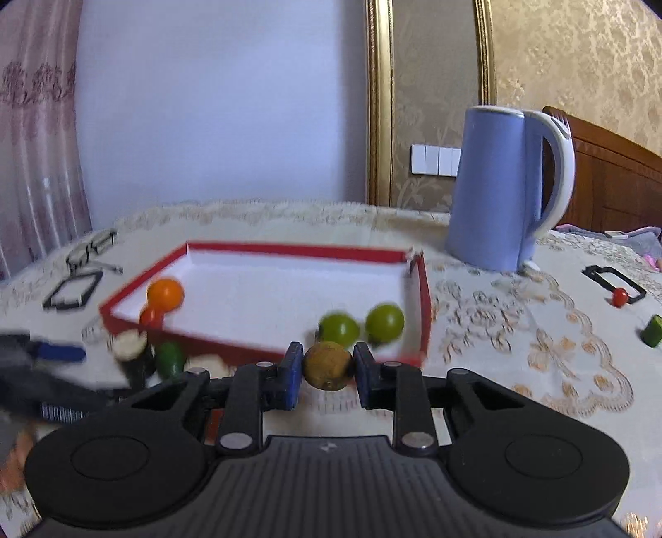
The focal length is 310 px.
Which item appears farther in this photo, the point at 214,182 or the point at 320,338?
the point at 214,182

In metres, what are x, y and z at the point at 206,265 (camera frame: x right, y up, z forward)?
(-0.169, 0.015, 0.409)

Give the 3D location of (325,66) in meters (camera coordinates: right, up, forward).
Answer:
(-0.009, 0.670, 0.823)

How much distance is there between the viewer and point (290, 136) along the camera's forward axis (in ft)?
3.06

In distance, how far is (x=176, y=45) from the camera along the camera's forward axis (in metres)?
0.79

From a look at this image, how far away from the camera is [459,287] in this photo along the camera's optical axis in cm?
35.0

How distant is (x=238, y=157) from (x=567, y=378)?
104.7cm

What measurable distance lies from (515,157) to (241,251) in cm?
38.3

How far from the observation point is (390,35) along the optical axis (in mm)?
685

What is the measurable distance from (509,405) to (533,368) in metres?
0.20

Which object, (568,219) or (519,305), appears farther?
(568,219)

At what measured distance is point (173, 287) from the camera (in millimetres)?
300

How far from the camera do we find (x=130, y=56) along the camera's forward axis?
2.576 feet

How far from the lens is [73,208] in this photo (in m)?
1.00

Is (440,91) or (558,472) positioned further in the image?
(440,91)

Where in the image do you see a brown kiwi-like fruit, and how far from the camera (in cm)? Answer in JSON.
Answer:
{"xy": [327, 366], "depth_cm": 12.3}

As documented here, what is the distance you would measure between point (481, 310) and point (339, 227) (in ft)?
1.04

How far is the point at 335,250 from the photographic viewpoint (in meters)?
0.37
